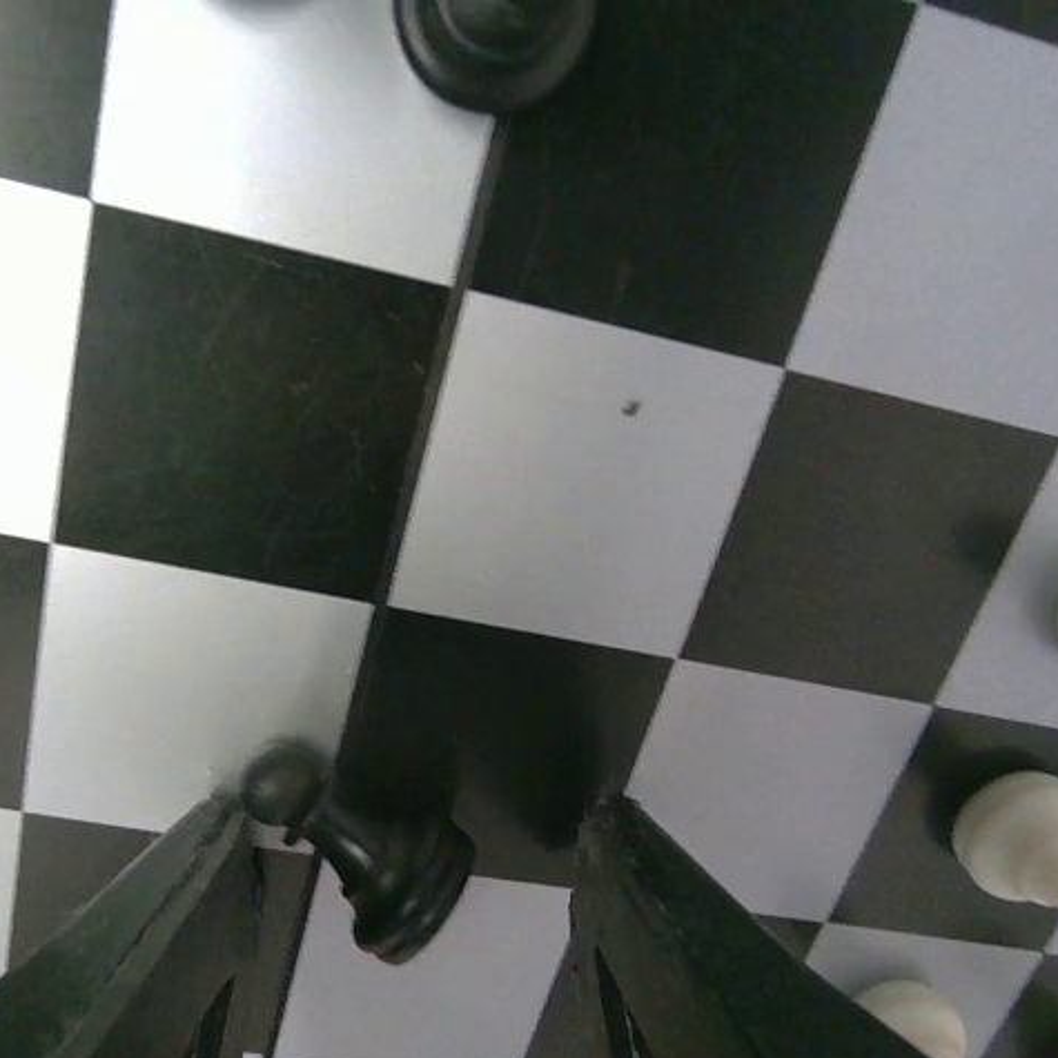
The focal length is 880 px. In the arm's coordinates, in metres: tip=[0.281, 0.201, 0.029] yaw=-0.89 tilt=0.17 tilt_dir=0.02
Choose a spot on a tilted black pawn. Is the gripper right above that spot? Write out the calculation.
Tilted black pawn: at (393, 872)
Where the gripper would land: (413, 842)
Offset right in the image ≈ -0.003 m
Offset up in the image ≈ 0.000 m
Image right, in the arm's axes = (cos(yaw), sin(yaw)) = (cos(-0.89), sin(-0.89)) = (0.629, -0.777)
Image up, in the arm's axes = (-sin(yaw), cos(yaw)) = (0.777, 0.629)
Move = offset right * image right + offset up * image up = -0.003 * (0.629, -0.777) + 0.000 * (0.777, 0.629) = (-0.002, 0.002) m
New position = tip + move = (0.281, 0.201) + (-0.002, 0.002) = (0.279, 0.203) m
Length of the move = sqrt((-0.002)^2 + 0.002^2) = 0.003 m
Lined up (within 0.02 m)? 0.003 < 0.02, so yes
